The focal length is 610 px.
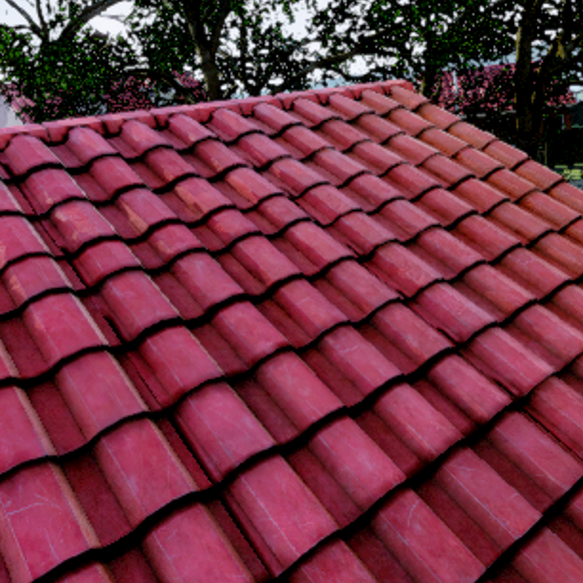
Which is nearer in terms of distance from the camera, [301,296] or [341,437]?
[341,437]

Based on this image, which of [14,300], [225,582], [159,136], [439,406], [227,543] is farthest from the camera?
[159,136]

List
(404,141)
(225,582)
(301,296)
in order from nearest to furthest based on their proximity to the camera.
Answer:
(225,582) < (301,296) < (404,141)

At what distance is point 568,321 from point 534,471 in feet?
5.29

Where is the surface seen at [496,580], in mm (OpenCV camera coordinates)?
(961, 1333, 3218)

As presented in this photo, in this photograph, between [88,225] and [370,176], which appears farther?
[370,176]

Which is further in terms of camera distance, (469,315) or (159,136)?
(159,136)

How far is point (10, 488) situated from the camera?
2787mm

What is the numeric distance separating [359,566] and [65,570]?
127 centimetres

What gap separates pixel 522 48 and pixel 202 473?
1495 centimetres

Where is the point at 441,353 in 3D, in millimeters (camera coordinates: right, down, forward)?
(953, 364, 4103)

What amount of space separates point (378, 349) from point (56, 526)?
7.12ft

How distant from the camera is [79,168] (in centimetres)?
478

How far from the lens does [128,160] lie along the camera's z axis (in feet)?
16.6

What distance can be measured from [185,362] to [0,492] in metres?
1.09

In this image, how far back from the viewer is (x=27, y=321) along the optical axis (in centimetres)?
351

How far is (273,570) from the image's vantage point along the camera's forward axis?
2.92 metres

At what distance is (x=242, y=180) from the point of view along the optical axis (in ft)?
16.6

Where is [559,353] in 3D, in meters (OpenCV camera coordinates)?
(1.85, 0.39, 4.48)

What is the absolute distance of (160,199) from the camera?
473cm

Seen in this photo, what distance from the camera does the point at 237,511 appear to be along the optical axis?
3086 mm

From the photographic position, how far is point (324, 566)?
293cm

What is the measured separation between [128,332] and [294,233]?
1599 millimetres
